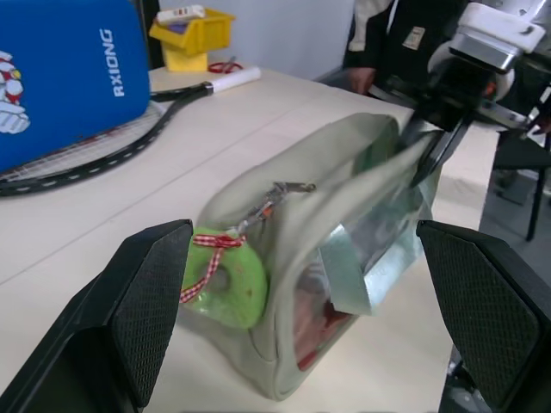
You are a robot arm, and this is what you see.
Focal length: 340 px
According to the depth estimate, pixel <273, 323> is 19.6 centimeters from the camera.
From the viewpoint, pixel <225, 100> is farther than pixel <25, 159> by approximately 28.1 centimeters.
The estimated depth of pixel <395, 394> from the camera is 26.7 centimeters.
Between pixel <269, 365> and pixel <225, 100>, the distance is 62.0 centimeters.
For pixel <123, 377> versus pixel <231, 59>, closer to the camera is pixel <123, 377>.
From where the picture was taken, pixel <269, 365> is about 21.6 centimeters away.
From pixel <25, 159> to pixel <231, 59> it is 64.8 centimeters.
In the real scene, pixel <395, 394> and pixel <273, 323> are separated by 14.5 centimeters, point to point.
